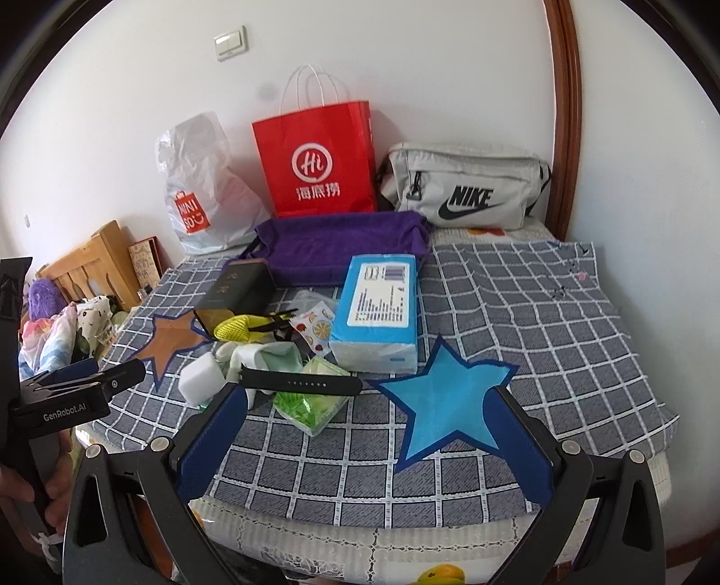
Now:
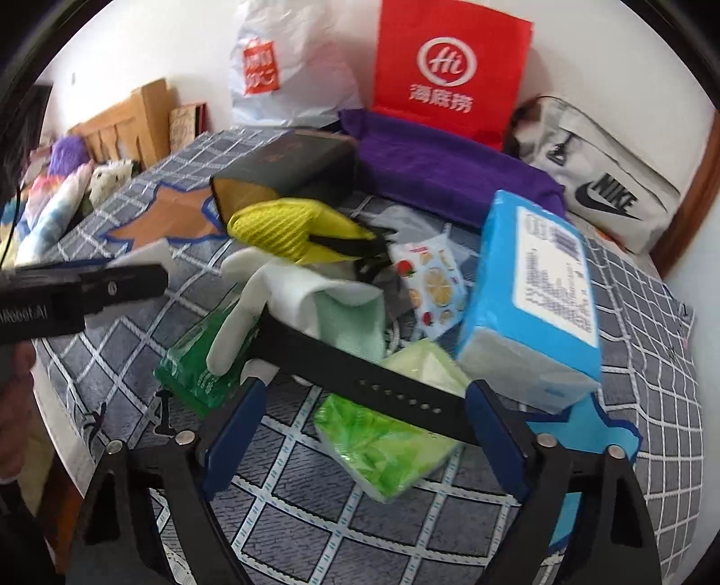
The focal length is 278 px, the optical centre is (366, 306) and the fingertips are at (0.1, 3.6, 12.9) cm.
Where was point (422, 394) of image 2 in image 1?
[315, 379]
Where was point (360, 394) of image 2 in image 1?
[289, 387]
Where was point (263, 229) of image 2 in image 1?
[229, 332]
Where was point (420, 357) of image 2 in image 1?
[315, 366]
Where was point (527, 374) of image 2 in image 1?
[371, 355]
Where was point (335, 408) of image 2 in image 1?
[280, 397]
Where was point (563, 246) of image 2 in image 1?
[391, 276]
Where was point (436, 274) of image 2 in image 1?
[320, 324]
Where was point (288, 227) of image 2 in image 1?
[239, 328]
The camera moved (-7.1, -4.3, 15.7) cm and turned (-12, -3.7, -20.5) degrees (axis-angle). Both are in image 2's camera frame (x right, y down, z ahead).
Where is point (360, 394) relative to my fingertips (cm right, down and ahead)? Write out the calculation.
In image 1: (289, 387)
Lens distortion: small
With the camera's turn undone = (289, 387) rotated by (12, 3.7, 20.5) degrees = (297, 300)
Disparity in y = 300 - 394 = -94 px
Pixels from centre = 300 - 306 = -6 px
Depth = (focal length * move down - pixels from centre * move ahead) / disparity = (278 * (-4.3) - (-6) * 15.7) / (-94) = (-1195.4 - (-94.2)) / (-94) = -1101.2 / (-94) = 11.7 cm
Right of the camera ~ -0.2 cm
Down from the camera ~ 3.9 cm
From the fingertips = (right, down, depth) - fingertips = (-0.2, 3.9, 11.7) - (0.1, 3.6, 12.9) = (-0.3, 0.3, -1.2) cm
Is that point where the fingertips would close? yes
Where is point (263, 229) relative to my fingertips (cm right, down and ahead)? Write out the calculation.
In image 1: (229, 332)
Lens distortion: small
With the camera's turn undone = (229, 332) rotated by (12, 3.7, 20.5) degrees = (258, 229)
Disparity in x = 258 - 263 = -5 px, too small to triangulate
Estimated depth ~ 12.2 cm
Right of the camera ~ -4.8 cm
Down from the camera ~ -3.7 cm
From the fingertips = (right, down, depth) - fingertips = (-4.8, -3.7, 12.2) - (0.1, 3.6, 12.9) = (-4.9, -7.3, -0.7) cm
Is that point where the fingertips would close? no
